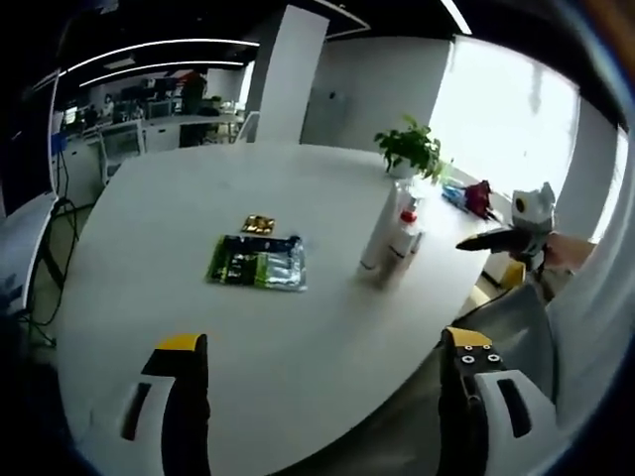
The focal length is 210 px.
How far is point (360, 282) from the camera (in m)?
0.360
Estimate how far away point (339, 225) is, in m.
0.501
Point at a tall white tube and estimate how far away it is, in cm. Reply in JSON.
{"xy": [379, 226], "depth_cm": 30.1}
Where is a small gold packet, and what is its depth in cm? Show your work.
Pixel: (259, 223)
Edge pixels: (243, 225), (274, 225)
Size in pixels = 274 - 243 = 31 px
True size ≈ 6.6 cm
Distance from the camera = focal length * true size / size in pixels = 210 * 6.6 / 31 = 44.7 cm
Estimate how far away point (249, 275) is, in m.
0.315
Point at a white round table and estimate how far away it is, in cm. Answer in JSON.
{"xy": [198, 198], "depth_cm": 46.9}
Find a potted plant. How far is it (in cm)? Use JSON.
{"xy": [411, 148], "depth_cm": 92.4}
